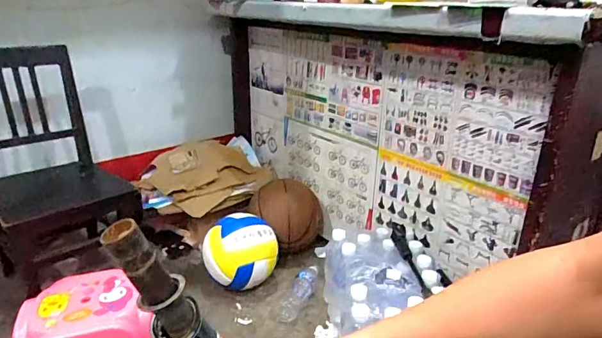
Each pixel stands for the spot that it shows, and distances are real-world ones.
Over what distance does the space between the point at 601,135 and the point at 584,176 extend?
102 millimetres

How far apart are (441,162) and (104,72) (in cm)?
118.1

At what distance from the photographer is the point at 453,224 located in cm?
102.9

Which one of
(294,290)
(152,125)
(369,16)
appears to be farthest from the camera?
(152,125)

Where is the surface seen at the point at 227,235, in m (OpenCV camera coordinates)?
(-0.191, 0.174, 1.121)

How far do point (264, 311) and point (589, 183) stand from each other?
2.796ft

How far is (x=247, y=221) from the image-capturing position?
1.160 m

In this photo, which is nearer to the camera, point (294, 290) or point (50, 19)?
point (294, 290)

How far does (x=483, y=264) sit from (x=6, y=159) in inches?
50.67

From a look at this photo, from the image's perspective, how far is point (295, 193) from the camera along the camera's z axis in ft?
4.416

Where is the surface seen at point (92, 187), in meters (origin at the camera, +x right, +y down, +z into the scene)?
(-0.611, 0.054, 1.265)

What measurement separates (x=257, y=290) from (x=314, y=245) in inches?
11.96

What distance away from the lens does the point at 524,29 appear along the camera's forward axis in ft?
2.255

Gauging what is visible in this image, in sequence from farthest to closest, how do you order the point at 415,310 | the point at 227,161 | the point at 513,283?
the point at 227,161 → the point at 415,310 → the point at 513,283

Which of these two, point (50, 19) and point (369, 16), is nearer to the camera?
point (369, 16)

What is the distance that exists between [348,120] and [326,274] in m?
0.433

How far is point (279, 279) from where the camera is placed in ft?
4.210

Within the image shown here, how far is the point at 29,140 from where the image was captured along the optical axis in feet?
3.941

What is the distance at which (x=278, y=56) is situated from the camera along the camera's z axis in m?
1.401

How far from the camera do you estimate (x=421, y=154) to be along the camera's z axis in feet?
3.471

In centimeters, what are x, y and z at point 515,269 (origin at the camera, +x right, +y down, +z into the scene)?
(18.2, 8.5, 36.5)

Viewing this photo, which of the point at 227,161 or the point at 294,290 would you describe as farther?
the point at 227,161

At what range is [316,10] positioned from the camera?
1006 mm
